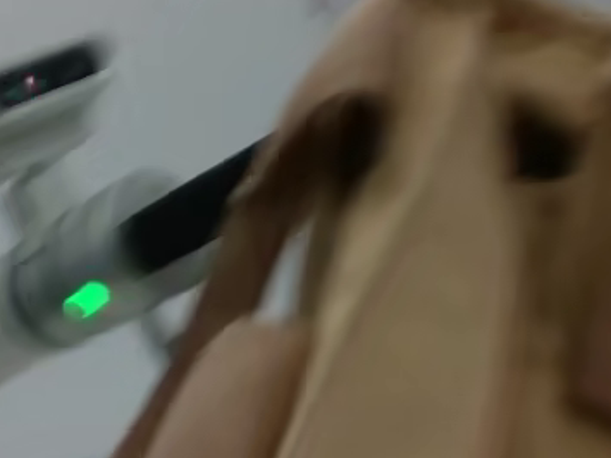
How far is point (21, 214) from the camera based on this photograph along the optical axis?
449 mm

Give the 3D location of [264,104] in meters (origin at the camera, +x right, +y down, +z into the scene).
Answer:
(-0.040, -0.123, 1.019)

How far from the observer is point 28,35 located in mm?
911

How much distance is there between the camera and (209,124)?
993 millimetres

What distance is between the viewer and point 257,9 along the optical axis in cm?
101.2

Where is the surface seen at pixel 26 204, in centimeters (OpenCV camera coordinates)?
(-12.0, -1.1, 44.5)

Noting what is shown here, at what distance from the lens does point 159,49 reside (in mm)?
967

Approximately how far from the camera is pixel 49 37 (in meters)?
0.920

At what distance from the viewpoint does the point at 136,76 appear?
0.959 meters

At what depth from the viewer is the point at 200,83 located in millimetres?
987

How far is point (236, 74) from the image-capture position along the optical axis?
1004 mm
